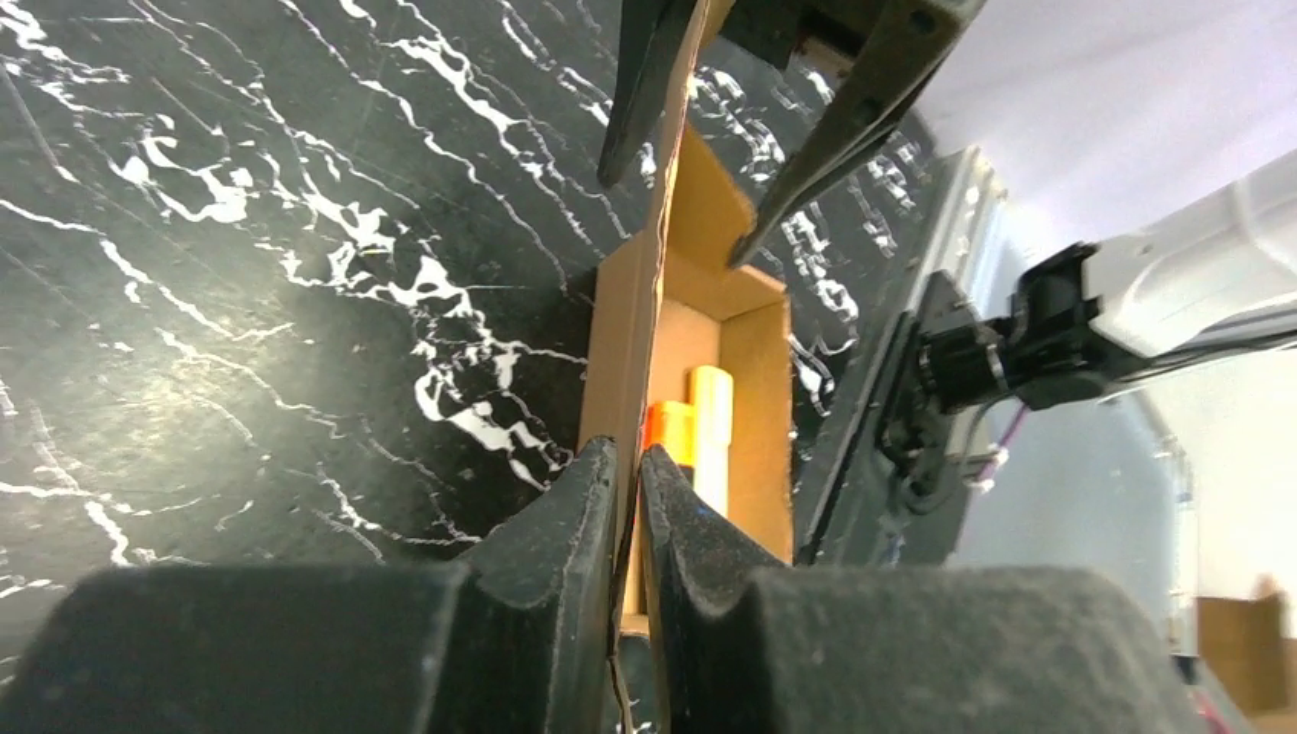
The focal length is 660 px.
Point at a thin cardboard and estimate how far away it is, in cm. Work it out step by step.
Location: (687, 312)
Opposite edges: (597, 282), (776, 280)
Size in pixels = sqrt((776 - 597)^2 + (282 - 280)^2) = 179 px
Real size: about 9.6 cm
Distance from the camera = focal length * real size / size in pixels = 660 * 9.6 / 179 = 35.4 cm
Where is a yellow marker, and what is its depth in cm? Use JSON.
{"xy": [708, 378], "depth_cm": 36.1}
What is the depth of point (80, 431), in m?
0.21
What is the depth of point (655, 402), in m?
0.34
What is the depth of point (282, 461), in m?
0.25
